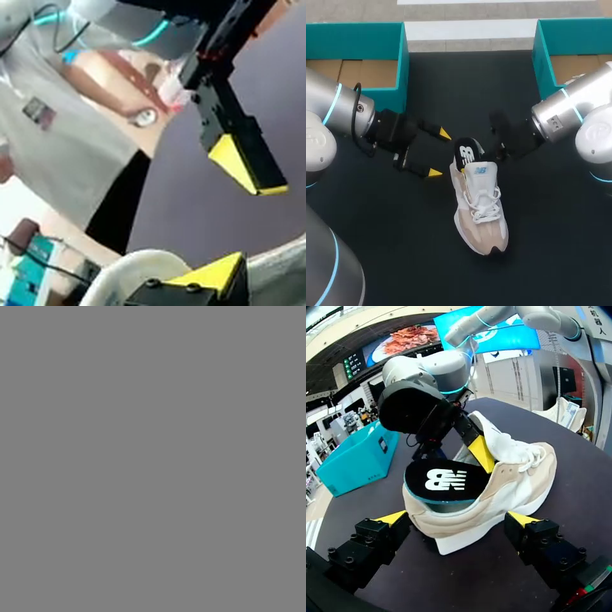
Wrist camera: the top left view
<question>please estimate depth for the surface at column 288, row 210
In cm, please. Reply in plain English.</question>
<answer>Roughly 27.2 cm from the viewpoint.</answer>
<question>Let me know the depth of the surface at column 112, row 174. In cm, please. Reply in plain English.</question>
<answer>About 100.9 cm from the camera.</answer>
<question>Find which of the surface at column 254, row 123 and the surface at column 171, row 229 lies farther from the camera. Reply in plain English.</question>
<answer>It would be the surface at column 171, row 229.</answer>
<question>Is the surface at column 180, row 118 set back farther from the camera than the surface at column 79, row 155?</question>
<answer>no</answer>
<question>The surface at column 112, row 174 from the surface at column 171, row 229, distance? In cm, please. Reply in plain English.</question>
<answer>Straight line: 56.0 cm.</answer>
